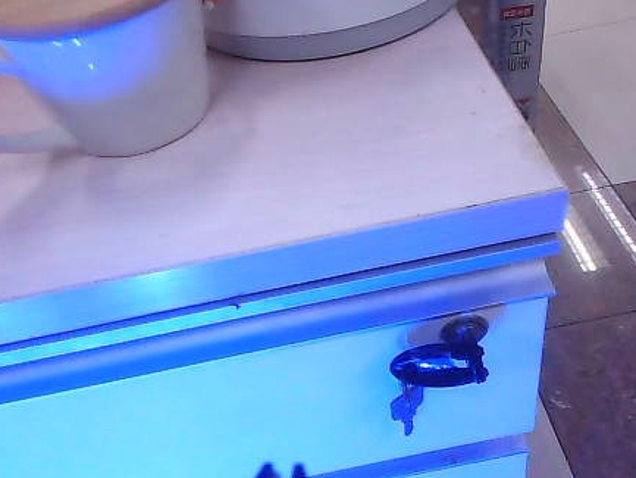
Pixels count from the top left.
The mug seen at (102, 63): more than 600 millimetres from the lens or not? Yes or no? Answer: no
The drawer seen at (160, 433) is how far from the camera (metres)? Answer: ~0.354 metres
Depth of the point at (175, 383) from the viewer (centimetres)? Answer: ~32.3 centimetres
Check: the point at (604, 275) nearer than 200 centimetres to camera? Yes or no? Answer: yes
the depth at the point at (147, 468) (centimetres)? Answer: ~37.6 centimetres
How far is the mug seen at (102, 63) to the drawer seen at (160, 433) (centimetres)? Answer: ~18.7 centimetres
